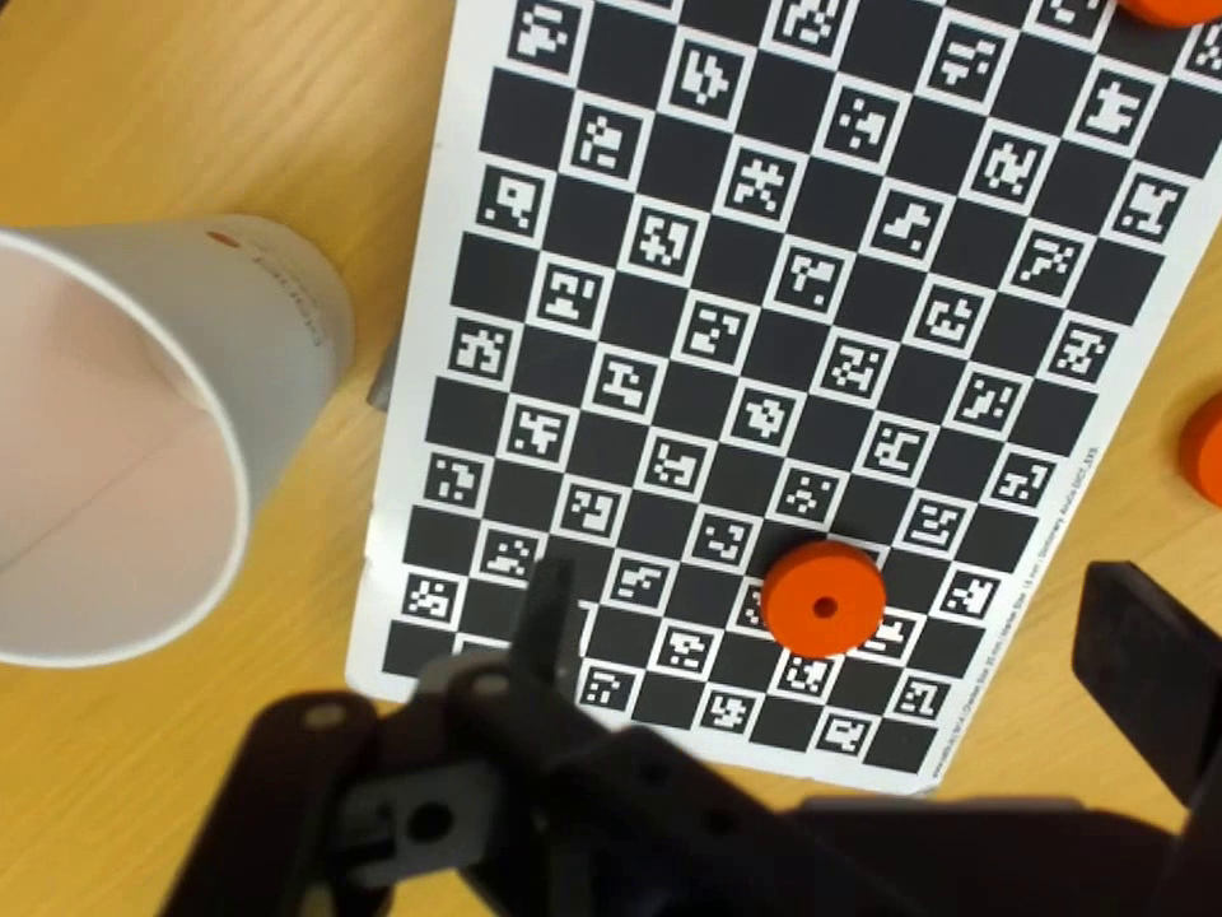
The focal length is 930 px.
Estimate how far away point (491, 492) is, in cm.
26.7
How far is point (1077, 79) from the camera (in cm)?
22.8
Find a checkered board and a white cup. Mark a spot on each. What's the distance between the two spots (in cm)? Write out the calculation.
Checkered board: pixel (819, 224), depth ≈ 24.0 cm
White cup: pixel (88, 371), depth ≈ 24.3 cm
Gap in the image plane ≈ 19.3 cm
Depth gap = 24.3 − 24.0 = 0.3 cm
Total distance = √(gap in the image plane² + depth gap²) = √(19.3² + 0.3²) = 19.3 cm
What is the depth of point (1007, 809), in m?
0.096
